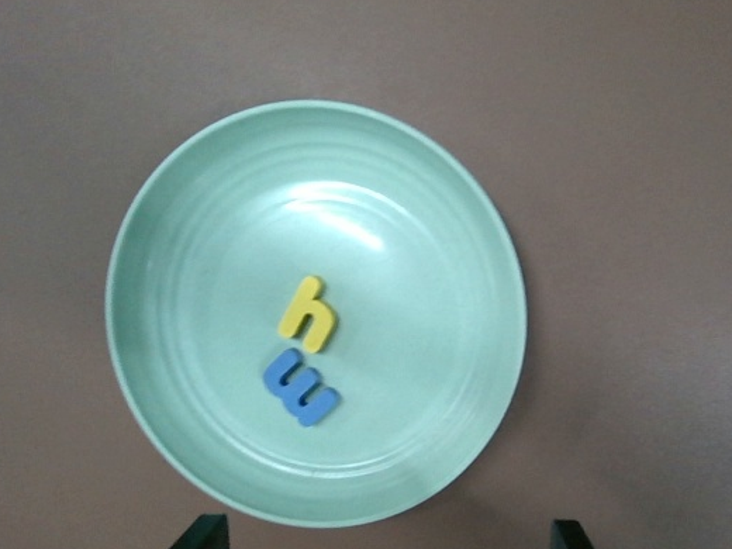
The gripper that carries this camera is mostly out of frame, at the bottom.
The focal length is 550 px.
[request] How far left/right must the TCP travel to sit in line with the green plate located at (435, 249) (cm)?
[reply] 1.5 right
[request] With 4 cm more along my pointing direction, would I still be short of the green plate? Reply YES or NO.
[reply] YES
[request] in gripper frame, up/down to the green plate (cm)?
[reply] 9.6 up
